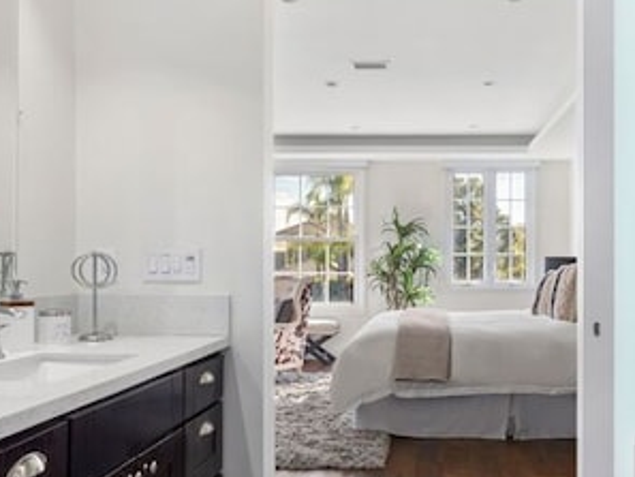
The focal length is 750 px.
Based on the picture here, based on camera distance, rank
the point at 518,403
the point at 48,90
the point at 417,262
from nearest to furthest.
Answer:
the point at 48,90 → the point at 518,403 → the point at 417,262

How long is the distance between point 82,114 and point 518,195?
6.55 meters

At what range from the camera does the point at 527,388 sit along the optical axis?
4.49 m

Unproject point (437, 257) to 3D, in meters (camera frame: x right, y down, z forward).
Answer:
(1.36, 0.22, 8.38)

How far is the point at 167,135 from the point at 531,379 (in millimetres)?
2803

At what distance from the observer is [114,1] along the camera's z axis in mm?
2802

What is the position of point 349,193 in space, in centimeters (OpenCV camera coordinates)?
(39, -51, 870)

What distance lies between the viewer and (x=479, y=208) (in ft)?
28.2

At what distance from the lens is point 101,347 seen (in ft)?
8.10

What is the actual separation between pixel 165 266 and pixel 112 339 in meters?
0.30

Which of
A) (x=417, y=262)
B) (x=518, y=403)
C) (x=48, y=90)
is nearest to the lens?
(x=48, y=90)

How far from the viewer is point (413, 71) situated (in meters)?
5.56

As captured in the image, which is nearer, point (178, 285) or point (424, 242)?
point (178, 285)

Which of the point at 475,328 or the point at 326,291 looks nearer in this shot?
the point at 475,328

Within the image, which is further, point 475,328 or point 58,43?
point 475,328

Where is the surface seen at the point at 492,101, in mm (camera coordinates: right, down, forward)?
(1519, -1176, 6389)

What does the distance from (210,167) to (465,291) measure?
617 centimetres

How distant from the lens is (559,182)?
8491 millimetres

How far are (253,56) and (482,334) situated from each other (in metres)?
2.63

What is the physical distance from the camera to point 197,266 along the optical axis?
8.90 feet

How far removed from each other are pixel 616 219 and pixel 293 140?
5.80 m

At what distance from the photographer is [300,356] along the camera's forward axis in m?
7.22

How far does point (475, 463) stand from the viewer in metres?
4.06
